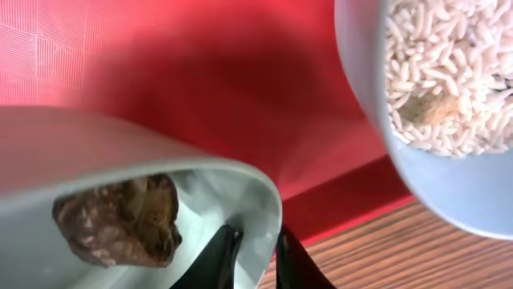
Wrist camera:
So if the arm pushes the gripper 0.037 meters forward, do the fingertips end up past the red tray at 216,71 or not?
Yes
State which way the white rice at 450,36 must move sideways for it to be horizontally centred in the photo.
Left
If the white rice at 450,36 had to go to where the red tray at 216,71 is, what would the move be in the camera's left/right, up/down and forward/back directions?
Left 0.066 meters, down 0.005 meters, forward 0.015 meters
